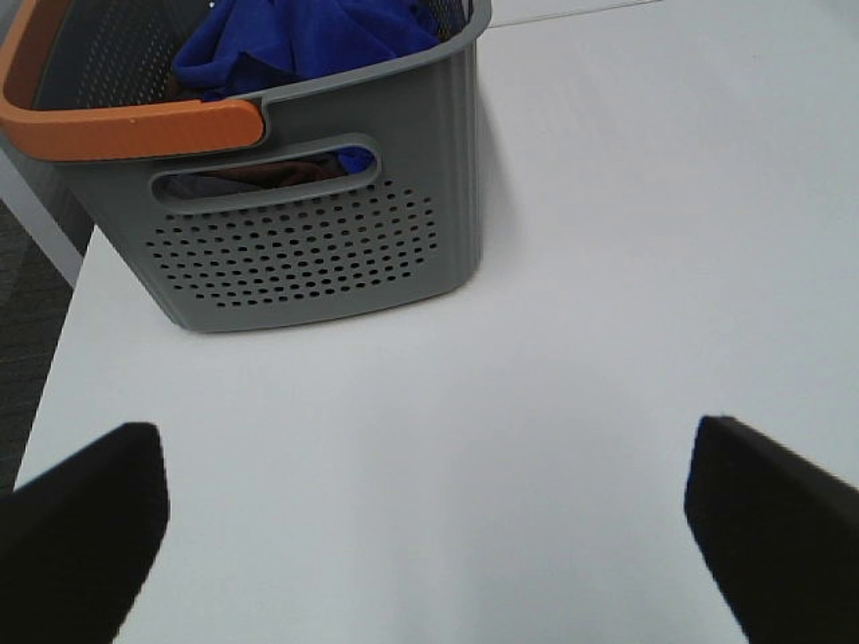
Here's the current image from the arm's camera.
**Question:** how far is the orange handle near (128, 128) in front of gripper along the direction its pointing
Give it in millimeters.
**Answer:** 219

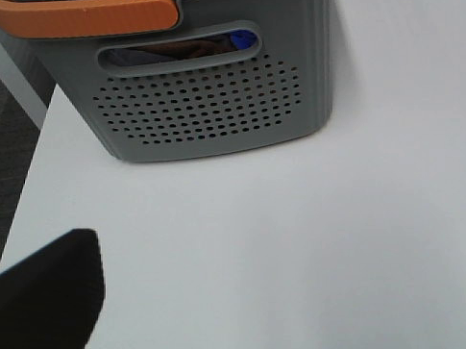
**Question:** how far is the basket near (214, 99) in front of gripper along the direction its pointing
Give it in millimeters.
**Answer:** 280

